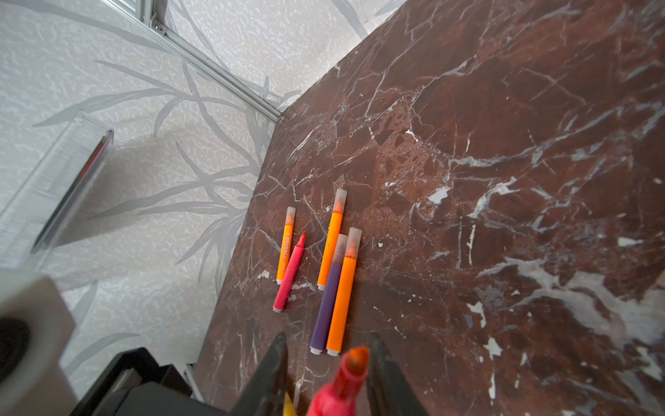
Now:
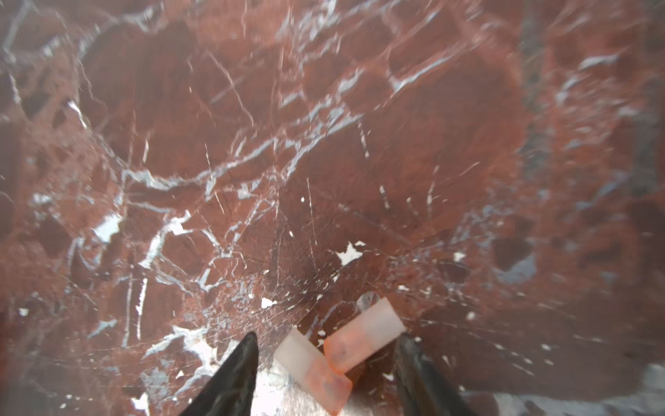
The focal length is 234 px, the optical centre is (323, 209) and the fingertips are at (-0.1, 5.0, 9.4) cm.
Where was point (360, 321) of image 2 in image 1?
out of view
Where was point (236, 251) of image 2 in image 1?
[575, 201]
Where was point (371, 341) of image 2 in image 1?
out of view
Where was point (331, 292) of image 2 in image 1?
out of view
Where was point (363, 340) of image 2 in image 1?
out of view
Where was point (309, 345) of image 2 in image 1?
out of view
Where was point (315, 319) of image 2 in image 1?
out of view
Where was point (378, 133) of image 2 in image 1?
out of view
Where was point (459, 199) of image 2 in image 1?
out of view
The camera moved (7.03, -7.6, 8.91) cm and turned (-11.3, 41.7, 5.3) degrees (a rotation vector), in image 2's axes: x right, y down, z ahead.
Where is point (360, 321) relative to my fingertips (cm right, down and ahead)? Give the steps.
Match in image 1: out of view, so can't triangulate
Depth ≈ 10.7 cm
Right of the camera ≈ 1.7 cm
Down from the camera ≈ 4.8 cm
From the fingertips = (right, down, depth) − fingertips = (1.7, 4.8, 10.7) − (-0.1, 5.0, 9.4) = (1.8, -0.2, 1.3) cm
Between the fingers? maybe
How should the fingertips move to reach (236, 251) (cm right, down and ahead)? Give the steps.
Match in image 1: (575, 201)
Lens distortion: small
With the camera's turn undone = (575, 201) rotated by (11.3, -41.7, -5.3) degrees = (345, 152)
Disparity in x = 345 − 236 = 109 px
Pixels from centre = 345 − 323 = 22 px
Depth = (focal length × move right − pixels from centre × move ahead) / disparity = (234 × 7.03 − 22 × 8.91) / 109 = (1645.02 − 196.02) / 109 = 1449 / 109 = 13.3 cm
Right of the camera ≈ -5.0 cm
Down from the camera ≈ 2.2 cm
From the fingertips = (right, down, depth) − fingertips = (-5.0, 2.2, 13.3) − (-0.1, 5.0, 9.4) = (-4.9, -2.8, 3.9) cm
Between the fingers? no
